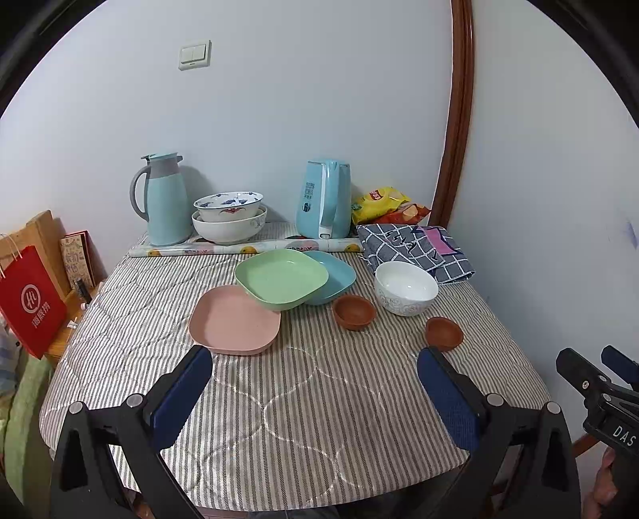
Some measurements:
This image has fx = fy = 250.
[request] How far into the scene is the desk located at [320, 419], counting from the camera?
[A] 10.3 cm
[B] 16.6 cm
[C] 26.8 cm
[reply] C
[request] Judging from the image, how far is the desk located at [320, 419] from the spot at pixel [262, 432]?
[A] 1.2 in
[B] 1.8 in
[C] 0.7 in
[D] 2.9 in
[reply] D
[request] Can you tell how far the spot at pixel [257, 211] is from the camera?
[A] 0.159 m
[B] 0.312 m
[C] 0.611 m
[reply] C
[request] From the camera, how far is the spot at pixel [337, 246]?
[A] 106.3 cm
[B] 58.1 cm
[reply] B
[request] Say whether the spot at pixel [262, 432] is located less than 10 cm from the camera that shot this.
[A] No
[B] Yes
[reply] A
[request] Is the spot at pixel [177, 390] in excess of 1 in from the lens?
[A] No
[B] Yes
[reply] B
